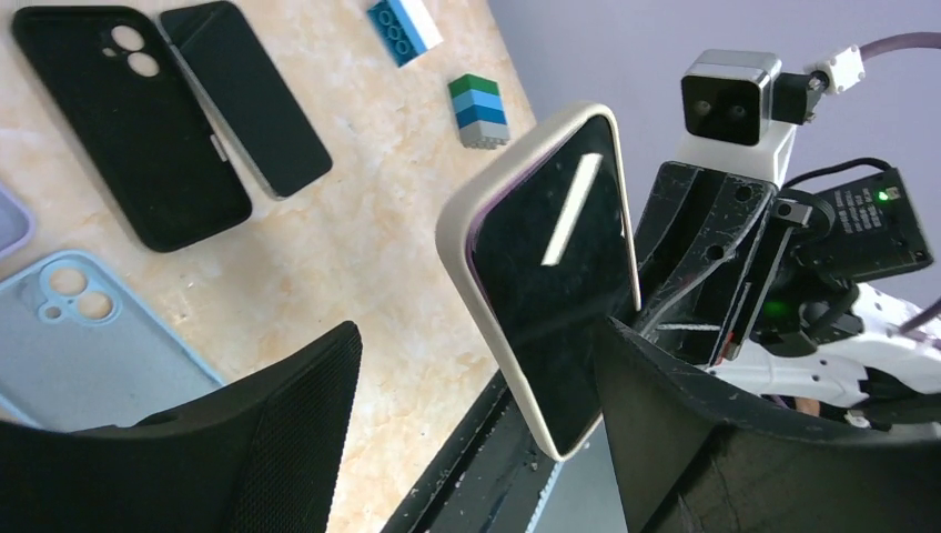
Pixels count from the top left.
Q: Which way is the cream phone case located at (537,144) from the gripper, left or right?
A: right
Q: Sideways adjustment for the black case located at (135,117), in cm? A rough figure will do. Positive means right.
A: -22
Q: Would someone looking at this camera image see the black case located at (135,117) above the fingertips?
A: yes
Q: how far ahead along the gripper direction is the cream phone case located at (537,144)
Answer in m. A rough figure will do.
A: 0.03
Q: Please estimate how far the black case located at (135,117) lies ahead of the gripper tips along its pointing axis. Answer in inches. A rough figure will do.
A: 7
